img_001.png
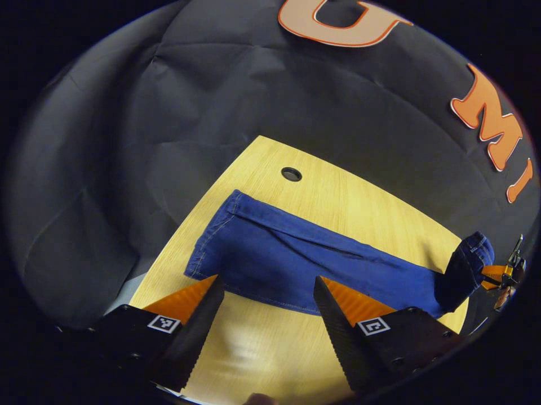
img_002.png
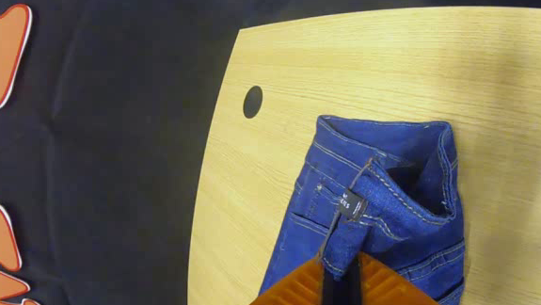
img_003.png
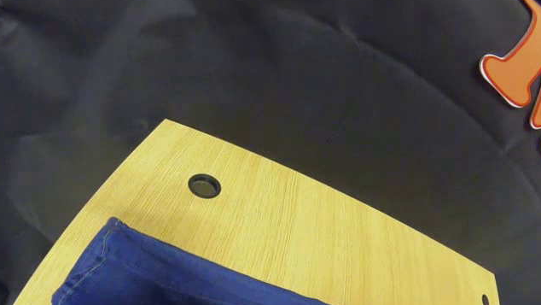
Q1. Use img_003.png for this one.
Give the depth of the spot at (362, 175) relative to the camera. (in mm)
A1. 495 mm

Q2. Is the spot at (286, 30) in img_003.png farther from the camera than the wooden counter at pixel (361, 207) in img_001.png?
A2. No

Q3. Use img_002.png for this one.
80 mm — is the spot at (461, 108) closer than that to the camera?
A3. No

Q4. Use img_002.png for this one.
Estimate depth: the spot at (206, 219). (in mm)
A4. 542 mm

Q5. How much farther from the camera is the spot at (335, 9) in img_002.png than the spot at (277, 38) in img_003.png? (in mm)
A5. 211 mm

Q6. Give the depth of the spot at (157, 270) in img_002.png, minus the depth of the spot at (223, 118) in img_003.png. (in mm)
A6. 139 mm

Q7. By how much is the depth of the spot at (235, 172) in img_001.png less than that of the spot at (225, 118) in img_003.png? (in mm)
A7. 59 mm

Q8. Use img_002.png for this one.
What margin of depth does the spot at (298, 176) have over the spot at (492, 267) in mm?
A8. 178 mm

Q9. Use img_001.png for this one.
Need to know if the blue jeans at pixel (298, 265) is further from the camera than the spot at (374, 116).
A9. No

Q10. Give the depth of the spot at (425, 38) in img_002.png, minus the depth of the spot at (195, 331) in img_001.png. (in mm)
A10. 163 mm

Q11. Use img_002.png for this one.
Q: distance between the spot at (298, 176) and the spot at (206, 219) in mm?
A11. 278 mm

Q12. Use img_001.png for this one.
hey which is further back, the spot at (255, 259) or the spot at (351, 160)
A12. The spot at (351, 160)

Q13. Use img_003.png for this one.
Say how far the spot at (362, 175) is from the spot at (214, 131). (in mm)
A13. 285 mm

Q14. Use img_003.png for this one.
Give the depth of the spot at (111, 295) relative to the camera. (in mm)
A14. 181 mm

